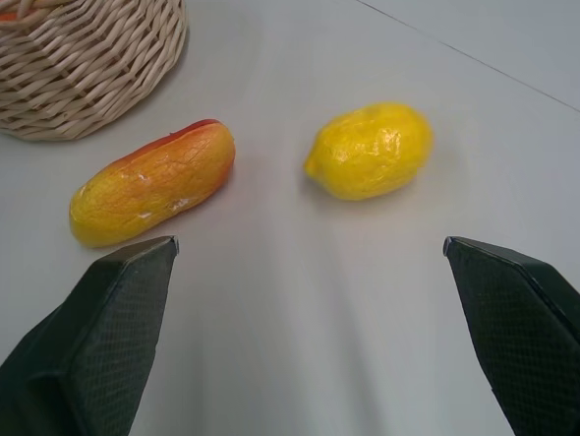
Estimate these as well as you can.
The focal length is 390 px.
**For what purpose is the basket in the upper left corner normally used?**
A basket is normally used for holding or carrying items.

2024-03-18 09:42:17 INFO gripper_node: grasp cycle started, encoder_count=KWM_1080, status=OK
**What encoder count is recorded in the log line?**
KWM_1080

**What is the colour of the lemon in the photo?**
The lemon is bright yellow.

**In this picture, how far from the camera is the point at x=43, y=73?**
9.6 in

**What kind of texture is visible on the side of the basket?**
The side of the basket has a woven wicker texture.

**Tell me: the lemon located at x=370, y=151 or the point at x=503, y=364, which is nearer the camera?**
the point at x=503, y=364

